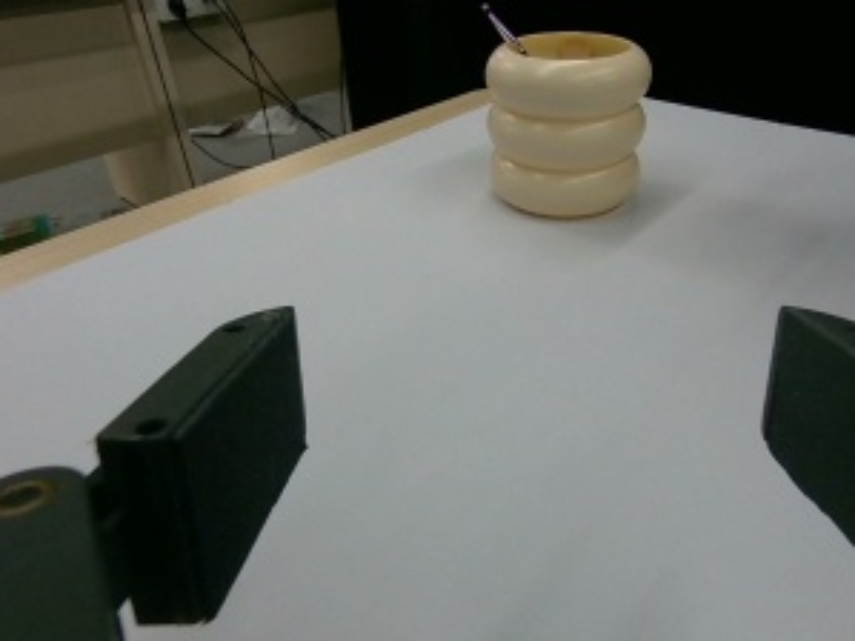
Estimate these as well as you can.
1. How wide do my fingers need to spread to hold the cup? (Unit: cm)
9.7 cm
2. distance from camera to the cup? (Unit: cm)
35.6 cm
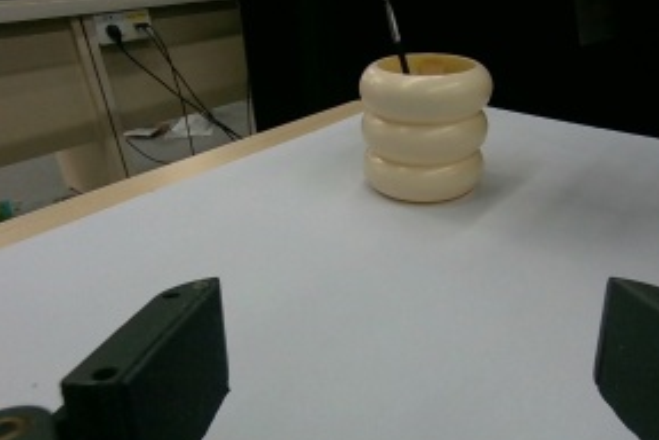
3. distance from camera to the cup? (Unit: cm)
36.3 cm
